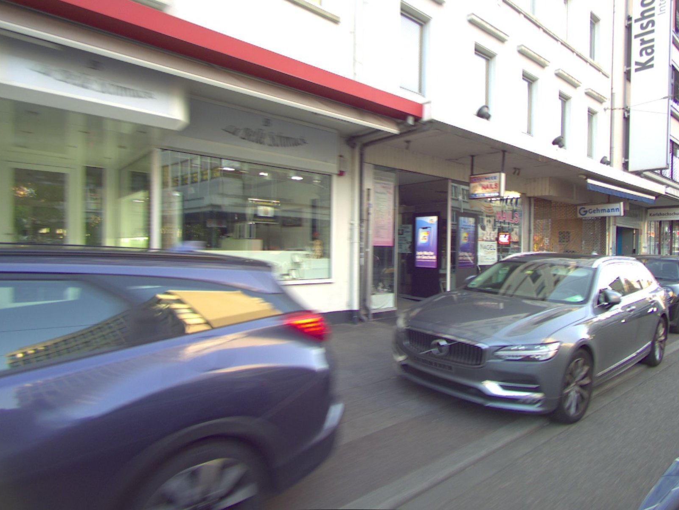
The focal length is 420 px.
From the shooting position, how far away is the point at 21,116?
15.0 ft

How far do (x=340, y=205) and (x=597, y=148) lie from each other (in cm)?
1252

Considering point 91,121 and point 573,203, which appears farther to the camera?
point 573,203

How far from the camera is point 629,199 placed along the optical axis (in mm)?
15144

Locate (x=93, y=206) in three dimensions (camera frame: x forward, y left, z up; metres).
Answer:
(7.32, 4.20, 0.80)

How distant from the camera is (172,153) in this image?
5885 mm

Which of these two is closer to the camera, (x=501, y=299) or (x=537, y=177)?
(x=501, y=299)

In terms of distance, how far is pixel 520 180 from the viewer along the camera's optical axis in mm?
11588

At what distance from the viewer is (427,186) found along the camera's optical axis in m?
11.3

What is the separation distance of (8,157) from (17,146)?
0.21m

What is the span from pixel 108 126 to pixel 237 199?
6029mm

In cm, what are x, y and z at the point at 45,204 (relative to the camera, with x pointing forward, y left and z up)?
(855, 585, 96)

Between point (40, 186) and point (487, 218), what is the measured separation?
1011 cm

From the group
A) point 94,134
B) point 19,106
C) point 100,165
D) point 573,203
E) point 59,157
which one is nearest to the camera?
point 19,106

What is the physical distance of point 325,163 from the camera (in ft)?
23.6

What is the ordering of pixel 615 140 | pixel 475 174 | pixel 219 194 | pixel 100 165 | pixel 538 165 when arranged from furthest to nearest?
pixel 615 140 → pixel 219 194 → pixel 538 165 → pixel 475 174 → pixel 100 165

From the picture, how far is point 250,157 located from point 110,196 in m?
2.89

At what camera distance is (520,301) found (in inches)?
168

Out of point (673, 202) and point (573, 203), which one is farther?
point (673, 202)

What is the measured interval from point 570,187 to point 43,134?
1237 cm

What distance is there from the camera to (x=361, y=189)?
7.81 meters

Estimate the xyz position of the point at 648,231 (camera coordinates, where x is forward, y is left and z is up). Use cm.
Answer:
(1857, -1389, 100)

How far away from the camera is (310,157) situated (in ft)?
22.8
